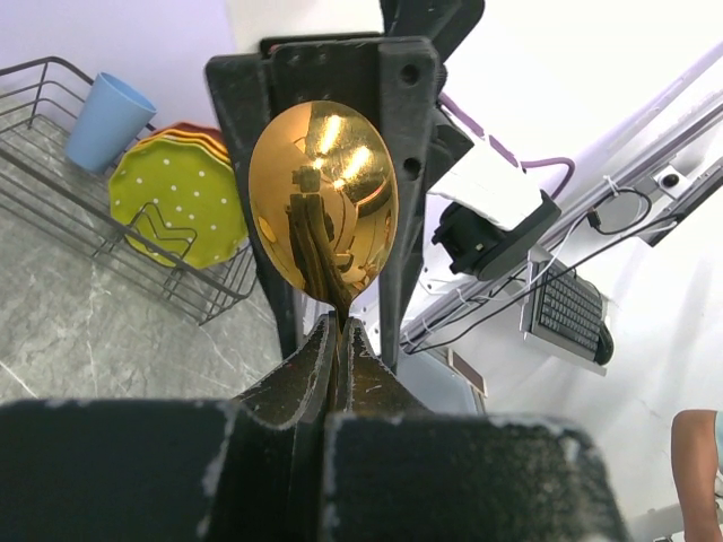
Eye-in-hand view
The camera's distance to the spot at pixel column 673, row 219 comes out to 71 cm.
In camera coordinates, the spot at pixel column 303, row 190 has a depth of 11 cm.
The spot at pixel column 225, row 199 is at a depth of 64 cm.
